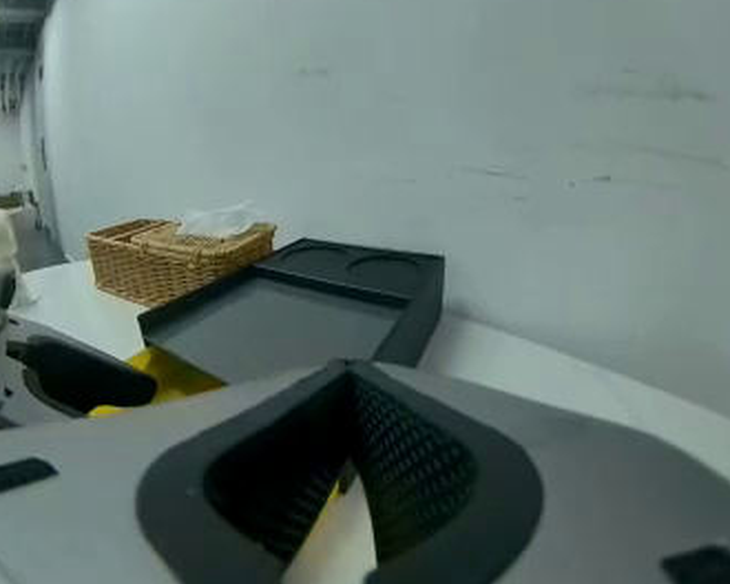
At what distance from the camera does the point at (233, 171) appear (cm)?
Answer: The depth is 58.3 cm.
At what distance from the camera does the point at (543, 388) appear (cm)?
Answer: The depth is 31.4 cm.
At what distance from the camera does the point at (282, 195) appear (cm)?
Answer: The depth is 52.7 cm.
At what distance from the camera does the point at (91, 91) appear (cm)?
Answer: The depth is 102.0 cm.
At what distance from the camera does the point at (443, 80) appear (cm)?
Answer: The depth is 32.1 cm.
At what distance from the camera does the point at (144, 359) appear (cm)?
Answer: The depth is 26.7 cm.
